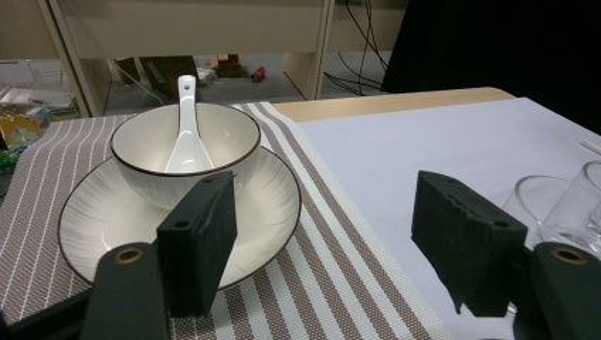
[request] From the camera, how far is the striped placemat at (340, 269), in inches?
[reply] 9.7
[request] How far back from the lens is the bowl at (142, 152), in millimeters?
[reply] 261
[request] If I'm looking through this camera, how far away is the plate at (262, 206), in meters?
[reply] 0.281
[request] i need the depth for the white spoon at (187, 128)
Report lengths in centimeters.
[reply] 27.7
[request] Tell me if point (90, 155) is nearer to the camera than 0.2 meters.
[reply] no
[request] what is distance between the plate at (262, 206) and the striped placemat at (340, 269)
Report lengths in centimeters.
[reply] 8.9
